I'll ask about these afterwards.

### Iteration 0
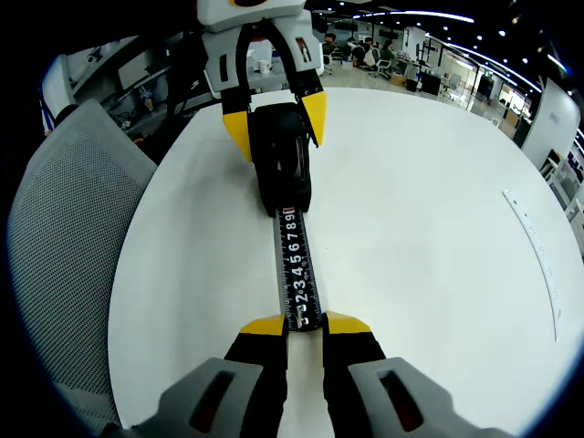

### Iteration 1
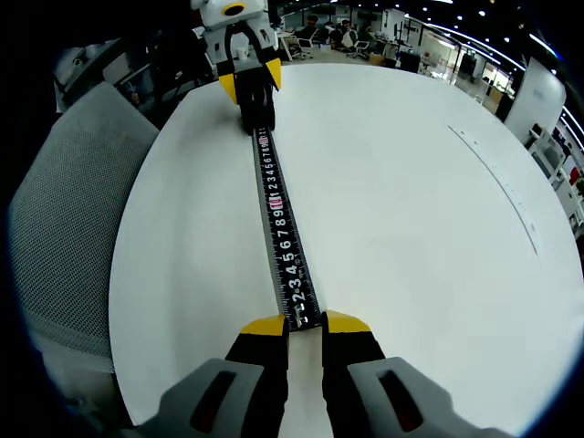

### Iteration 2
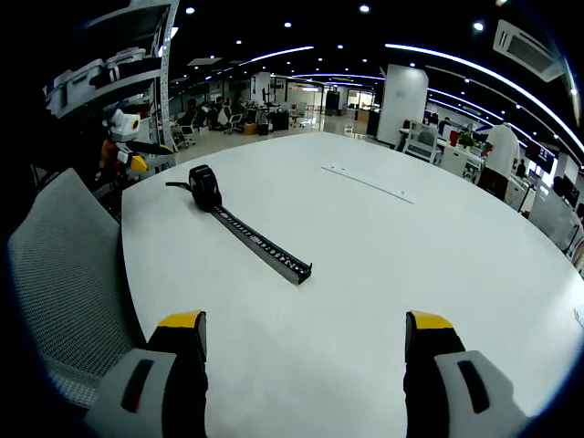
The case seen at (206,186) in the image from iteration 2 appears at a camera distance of 0.349 m.
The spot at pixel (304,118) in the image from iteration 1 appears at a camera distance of 0.259 m.
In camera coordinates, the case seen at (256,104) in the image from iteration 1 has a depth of 0.203 m.
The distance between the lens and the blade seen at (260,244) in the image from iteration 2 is 0.297 m.
